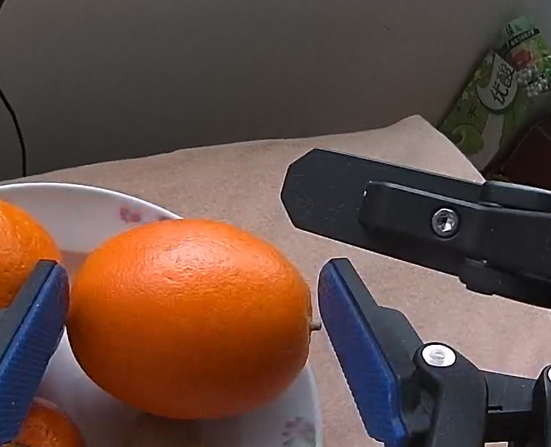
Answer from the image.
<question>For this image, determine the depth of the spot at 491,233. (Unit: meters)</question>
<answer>0.07 meters</answer>
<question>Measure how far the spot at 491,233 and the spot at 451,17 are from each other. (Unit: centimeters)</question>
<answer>58 centimeters</answer>
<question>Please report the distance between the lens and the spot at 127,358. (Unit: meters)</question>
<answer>0.12 meters</answer>
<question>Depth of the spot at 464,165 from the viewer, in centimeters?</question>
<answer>35 centimeters</answer>
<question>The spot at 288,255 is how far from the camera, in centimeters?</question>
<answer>24 centimeters</answer>
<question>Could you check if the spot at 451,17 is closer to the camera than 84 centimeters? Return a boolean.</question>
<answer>true</answer>
